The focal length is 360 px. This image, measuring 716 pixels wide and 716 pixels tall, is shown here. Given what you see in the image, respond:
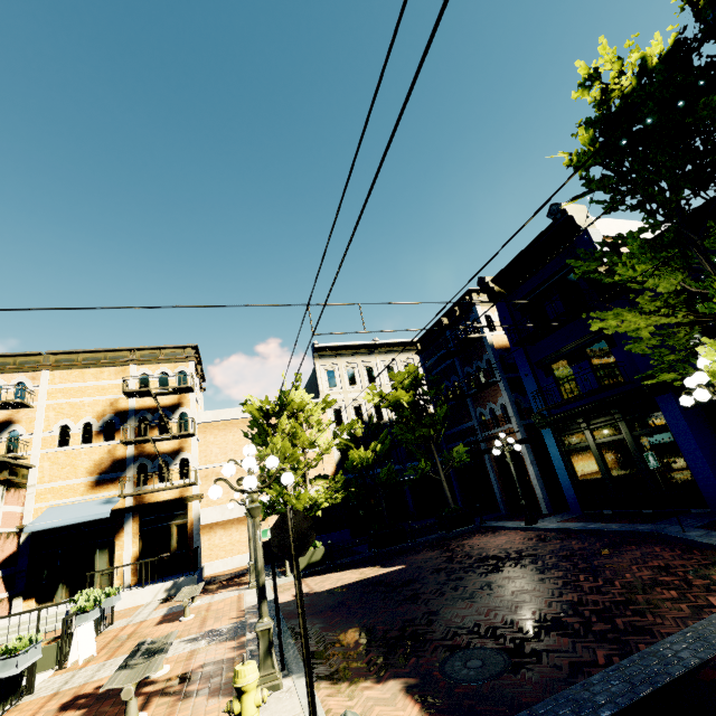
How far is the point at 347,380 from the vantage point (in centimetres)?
2759

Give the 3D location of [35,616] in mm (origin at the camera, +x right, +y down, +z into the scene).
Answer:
(-12178, 9772, 13508)

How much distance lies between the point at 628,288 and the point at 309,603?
14538 mm

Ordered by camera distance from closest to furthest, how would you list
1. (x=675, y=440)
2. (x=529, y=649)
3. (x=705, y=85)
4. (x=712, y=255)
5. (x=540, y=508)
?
(x=529, y=649) → (x=705, y=85) → (x=712, y=255) → (x=675, y=440) → (x=540, y=508)

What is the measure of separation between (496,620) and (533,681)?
2151 millimetres

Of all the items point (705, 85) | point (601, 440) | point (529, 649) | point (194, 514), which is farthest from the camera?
point (194, 514)

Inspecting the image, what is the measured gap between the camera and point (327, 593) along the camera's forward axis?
10.8m

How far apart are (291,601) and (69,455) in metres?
14.4

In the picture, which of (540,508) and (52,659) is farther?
(540,508)

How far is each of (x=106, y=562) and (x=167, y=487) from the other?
4232mm

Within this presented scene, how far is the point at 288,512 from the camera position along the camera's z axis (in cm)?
448

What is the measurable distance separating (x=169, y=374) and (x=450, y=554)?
1731 cm

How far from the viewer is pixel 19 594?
1527 cm

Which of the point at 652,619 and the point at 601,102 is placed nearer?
the point at 652,619

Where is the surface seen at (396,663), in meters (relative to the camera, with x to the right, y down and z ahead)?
(0.61, 4.87, 5.70)

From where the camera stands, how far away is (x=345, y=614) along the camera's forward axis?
8.56 meters

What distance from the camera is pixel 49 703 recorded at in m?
6.66

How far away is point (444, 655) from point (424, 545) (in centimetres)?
1042

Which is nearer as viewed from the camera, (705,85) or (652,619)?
(652,619)

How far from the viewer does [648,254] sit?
694 centimetres

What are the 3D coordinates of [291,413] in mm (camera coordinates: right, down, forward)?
(-3149, 2620, 16938)

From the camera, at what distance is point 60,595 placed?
1631cm

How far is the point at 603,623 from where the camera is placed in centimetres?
562
